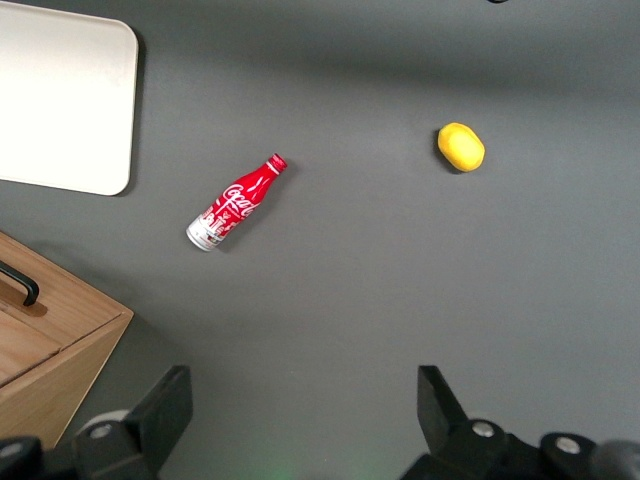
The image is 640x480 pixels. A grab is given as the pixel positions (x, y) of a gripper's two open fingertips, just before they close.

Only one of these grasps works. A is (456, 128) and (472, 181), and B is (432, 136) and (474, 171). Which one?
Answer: B

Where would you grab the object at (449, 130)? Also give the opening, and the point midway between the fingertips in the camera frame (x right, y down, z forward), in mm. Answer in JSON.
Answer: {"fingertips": [[438, 166], [474, 125]], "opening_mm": 84, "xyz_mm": [209, -150, 610]}

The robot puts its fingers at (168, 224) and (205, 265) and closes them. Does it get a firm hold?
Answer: No

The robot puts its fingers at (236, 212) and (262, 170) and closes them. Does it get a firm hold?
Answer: No

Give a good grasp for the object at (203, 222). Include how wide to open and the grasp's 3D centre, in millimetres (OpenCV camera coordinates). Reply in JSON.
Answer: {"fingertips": [[222, 186], [254, 219]], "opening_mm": 71, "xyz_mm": [-136, -60, 610]}

